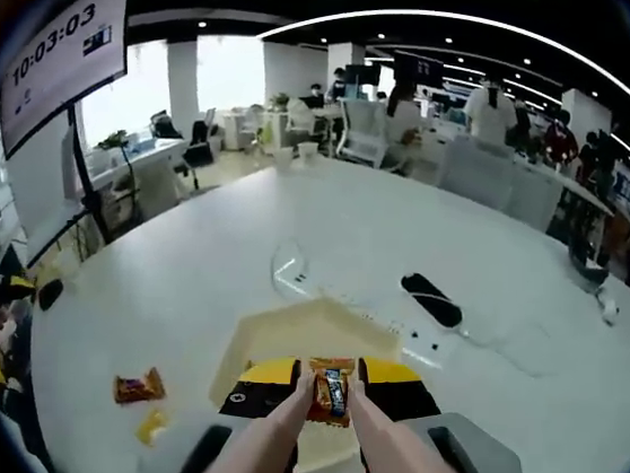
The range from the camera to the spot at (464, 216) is 0.573 metres.
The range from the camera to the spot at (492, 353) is 0.239 metres.
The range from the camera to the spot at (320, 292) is 0.360 metres.
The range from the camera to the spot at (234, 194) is 0.678 metres.
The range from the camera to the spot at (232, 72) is 4.095 metres.
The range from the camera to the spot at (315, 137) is 3.757 metres.
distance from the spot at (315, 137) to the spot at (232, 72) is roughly 2.688 metres
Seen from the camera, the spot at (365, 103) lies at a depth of 1.768 metres.
